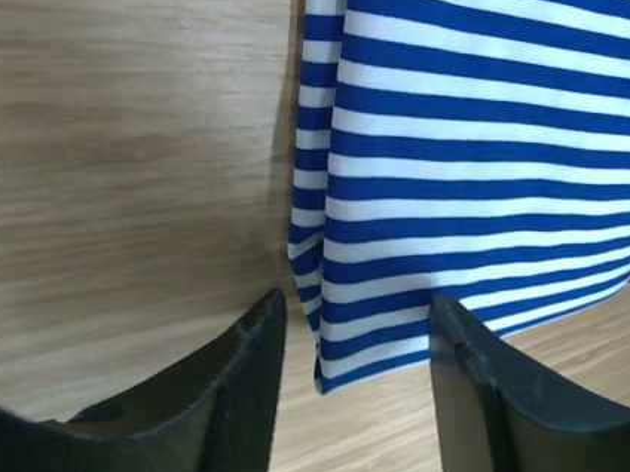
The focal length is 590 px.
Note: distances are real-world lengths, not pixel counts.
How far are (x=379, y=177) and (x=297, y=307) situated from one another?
0.04 meters

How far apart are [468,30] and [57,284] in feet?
0.34

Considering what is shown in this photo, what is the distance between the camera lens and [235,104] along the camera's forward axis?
126mm

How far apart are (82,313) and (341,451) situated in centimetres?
10.2

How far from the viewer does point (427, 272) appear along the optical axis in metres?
0.15

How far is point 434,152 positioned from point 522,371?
0.206ft

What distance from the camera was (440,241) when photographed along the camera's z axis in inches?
5.87

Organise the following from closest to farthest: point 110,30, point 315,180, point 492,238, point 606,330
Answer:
point 110,30
point 315,180
point 492,238
point 606,330

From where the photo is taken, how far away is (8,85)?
4.12 inches

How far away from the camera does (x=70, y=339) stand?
0.13m

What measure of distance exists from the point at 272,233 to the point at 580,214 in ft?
0.32

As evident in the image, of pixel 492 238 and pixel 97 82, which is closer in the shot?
pixel 97 82

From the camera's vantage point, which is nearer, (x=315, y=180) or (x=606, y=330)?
(x=315, y=180)

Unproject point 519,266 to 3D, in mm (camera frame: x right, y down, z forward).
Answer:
(61, 9, 169)

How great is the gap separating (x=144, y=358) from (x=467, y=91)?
0.10m

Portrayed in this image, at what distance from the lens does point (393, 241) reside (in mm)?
142

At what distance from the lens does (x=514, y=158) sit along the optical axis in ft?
0.49

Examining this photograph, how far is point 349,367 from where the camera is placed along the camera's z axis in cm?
15.4

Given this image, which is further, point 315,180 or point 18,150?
point 315,180

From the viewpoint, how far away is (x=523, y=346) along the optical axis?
0.727 feet

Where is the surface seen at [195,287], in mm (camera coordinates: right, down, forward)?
(-28, 12, 139)

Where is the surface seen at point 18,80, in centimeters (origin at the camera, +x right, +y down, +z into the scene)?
(-5.1, -2.7, 10.5)

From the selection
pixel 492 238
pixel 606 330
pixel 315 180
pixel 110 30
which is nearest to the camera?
pixel 110 30
